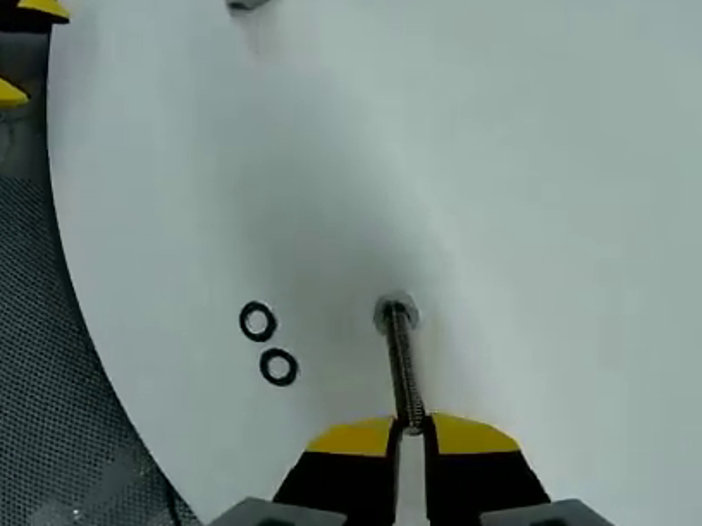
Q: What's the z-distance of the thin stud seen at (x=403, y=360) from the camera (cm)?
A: 14.7 cm
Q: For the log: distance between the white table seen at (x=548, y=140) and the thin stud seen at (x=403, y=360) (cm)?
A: 12.6 cm
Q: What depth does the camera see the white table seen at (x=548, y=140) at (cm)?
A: 15.2 cm
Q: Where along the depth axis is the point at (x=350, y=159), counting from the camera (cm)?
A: 16.4 cm
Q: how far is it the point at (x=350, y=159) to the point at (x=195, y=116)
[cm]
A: 9.3 cm
